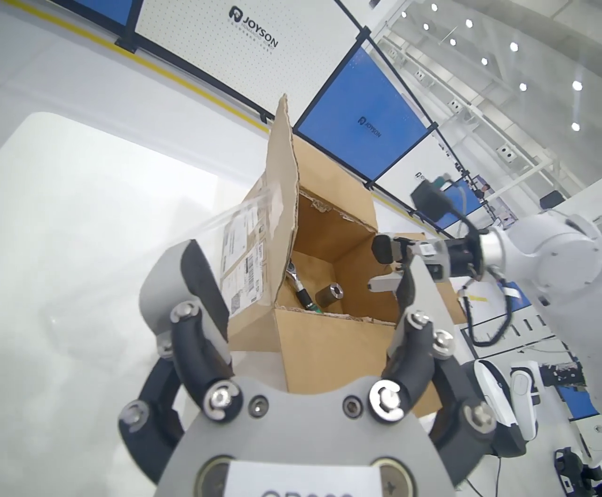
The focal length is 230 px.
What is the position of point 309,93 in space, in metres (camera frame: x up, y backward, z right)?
(1.475, -2.097, 0.014)

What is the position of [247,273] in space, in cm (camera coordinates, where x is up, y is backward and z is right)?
(-3.1, -28.4, -7.5)

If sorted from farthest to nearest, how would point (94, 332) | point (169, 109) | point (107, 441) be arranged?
point (169, 109)
point (94, 332)
point (107, 441)

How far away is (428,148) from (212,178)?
3246 mm

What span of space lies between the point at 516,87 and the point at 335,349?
691.6 cm

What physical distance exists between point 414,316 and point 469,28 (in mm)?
6708

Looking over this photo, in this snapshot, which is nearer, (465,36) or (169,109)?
(169,109)

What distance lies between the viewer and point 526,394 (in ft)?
5.066

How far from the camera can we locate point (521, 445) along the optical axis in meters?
1.439

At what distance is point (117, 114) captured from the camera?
116.5 centimetres

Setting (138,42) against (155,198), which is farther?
(138,42)

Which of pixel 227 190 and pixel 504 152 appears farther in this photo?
pixel 504 152

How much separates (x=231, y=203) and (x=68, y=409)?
16.01 inches

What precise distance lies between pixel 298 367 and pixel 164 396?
0.482ft

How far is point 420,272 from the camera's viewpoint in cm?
10.7

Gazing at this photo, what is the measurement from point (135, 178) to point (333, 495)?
1.621 feet

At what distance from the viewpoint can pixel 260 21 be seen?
5.206 ft

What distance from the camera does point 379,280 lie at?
1.043 ft

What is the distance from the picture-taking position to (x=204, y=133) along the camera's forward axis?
1570 mm

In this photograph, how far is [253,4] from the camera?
1494 mm

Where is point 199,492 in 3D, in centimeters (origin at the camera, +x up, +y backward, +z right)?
(-5.3, -4.5, -2.4)

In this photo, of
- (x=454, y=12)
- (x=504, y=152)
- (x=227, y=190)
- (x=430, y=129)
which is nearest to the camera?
(x=227, y=190)

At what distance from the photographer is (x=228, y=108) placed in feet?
6.472
